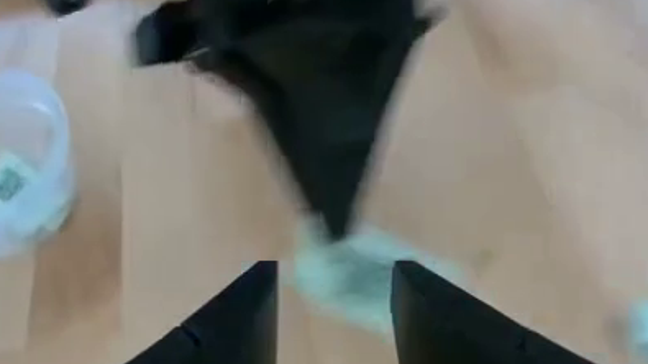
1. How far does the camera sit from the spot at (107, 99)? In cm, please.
34.7cm
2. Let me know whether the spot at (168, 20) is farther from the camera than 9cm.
Yes
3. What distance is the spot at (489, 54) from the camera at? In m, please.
0.378m
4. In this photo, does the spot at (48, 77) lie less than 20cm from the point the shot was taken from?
No
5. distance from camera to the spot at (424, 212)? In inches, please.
11.9in
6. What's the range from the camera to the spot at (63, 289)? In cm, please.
26.7cm
